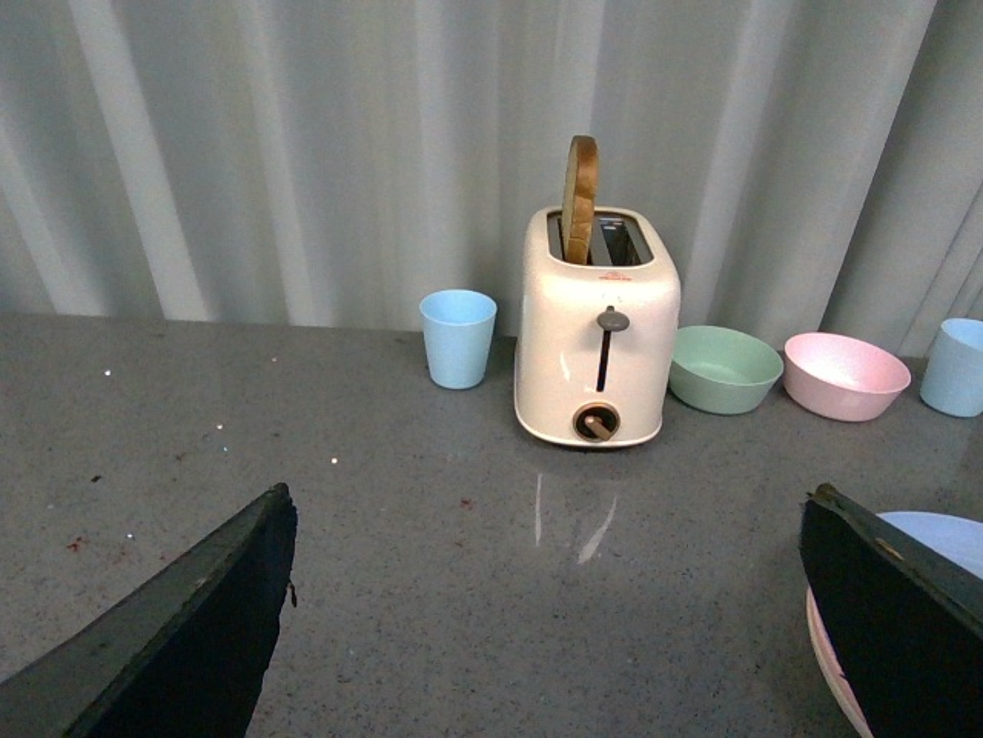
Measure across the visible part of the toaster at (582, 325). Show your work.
Real size ≈ 12.7 cm
Endpoints: (521, 321), (674, 333)
Apparent size = √((674 − 521)² + (333 − 321)²) = 153 px
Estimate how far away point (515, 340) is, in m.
0.76
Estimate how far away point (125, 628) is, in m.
0.07
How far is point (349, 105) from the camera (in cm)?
63.4
